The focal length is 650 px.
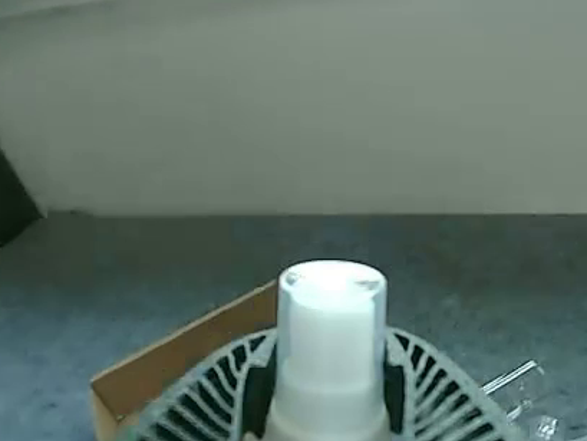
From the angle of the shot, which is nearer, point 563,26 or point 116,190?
point 563,26

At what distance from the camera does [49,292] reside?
669 mm

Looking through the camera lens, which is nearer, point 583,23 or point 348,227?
point 583,23

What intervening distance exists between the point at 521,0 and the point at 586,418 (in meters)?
0.27

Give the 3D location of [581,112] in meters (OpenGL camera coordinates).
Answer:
(0.212, 0.079, -0.457)

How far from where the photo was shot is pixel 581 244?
470 mm

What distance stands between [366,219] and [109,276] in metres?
0.26

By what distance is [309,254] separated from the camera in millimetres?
575

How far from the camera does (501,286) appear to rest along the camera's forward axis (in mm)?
464

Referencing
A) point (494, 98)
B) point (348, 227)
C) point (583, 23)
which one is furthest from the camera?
point (348, 227)

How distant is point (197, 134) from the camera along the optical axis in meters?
0.64

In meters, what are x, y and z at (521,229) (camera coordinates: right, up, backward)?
(0.185, -0.007, -0.509)

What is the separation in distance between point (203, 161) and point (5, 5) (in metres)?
0.21

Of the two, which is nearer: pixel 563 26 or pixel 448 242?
pixel 563 26

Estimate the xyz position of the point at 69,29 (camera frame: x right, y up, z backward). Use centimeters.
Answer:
(-20.4, 17.5, -62.0)

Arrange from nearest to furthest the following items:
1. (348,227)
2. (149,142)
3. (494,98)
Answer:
(494,98)
(348,227)
(149,142)

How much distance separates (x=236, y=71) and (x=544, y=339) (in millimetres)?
337

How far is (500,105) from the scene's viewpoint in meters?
0.48

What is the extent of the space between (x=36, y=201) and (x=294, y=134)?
393 millimetres

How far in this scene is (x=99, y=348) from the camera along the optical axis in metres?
0.56

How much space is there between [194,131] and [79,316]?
0.659 feet

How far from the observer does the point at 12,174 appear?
0.81m

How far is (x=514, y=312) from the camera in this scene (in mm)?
438
